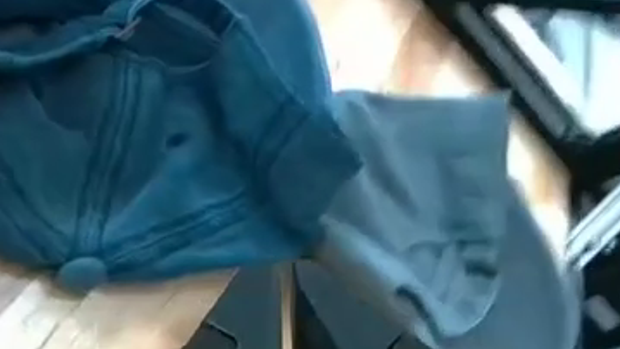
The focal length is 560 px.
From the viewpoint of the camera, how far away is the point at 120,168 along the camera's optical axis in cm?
22.0

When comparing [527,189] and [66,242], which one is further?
[527,189]

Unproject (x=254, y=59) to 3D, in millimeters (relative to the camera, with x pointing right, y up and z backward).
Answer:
(-25, 51, -251)

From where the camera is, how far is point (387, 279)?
0.762 feet

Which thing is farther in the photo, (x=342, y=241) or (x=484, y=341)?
(x=484, y=341)

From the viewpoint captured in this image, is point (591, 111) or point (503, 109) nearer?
point (503, 109)

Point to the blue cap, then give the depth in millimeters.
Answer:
(78,135), 214 millimeters

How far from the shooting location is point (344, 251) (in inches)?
9.61

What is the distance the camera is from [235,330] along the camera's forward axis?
72mm

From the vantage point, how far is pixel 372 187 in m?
0.33

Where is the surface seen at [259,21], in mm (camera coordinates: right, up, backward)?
(-27, 81, -297)

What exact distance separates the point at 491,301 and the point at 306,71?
177 mm

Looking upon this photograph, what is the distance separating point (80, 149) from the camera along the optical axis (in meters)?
0.21

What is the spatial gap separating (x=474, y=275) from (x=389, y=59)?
177mm

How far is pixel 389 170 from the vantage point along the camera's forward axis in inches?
13.84

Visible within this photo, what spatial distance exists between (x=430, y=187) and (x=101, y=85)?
8.74 inches

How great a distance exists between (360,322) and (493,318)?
0.29m

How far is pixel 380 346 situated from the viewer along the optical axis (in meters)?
0.07
